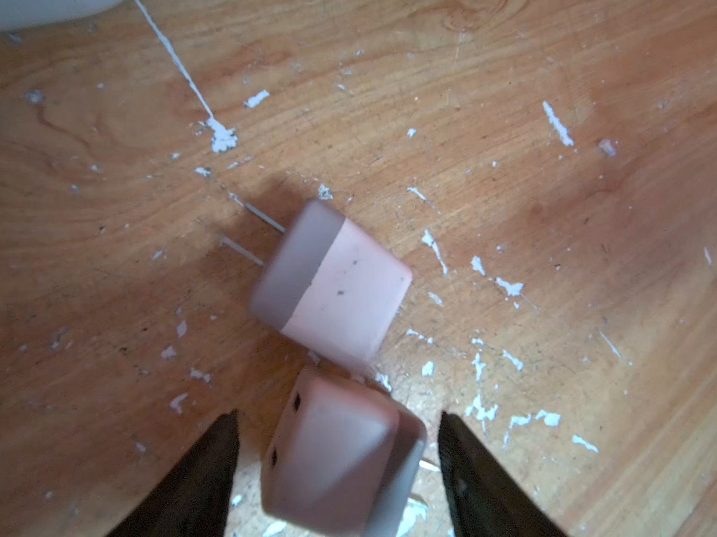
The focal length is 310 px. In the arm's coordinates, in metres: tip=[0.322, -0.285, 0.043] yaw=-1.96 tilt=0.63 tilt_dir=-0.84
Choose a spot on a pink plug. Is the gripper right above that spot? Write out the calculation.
Pink plug: pixel (337, 463)
Going straight down, the gripper lands at: (334, 428)
Gap right in the picture ≈ 0.001 m
Gap up in the picture ≈ -0.010 m
Picture right, in the arm's axes = (cos(yaw), sin(yaw)) = (cos(-1.96), sin(-1.96)) = (-0.379, -0.925)
Picture up, in the arm's axes = (-sin(yaw), cos(yaw)) = (0.925, -0.379)
Move = gap right · picture right + gap up · picture up = 0.001 · (-0.379, -0.925) + (-0.010) · (0.925, -0.379) = (-0.010, 0.003) m
Target = tip + move = (0.322, -0.285) + (-0.010, 0.003) = (0.312, -0.282) m
Length of the move = √((-0.010)² + 0.003²) = 0.010 m
Lined up (within 0.02 m)? 0.010 < 0.02, so yes
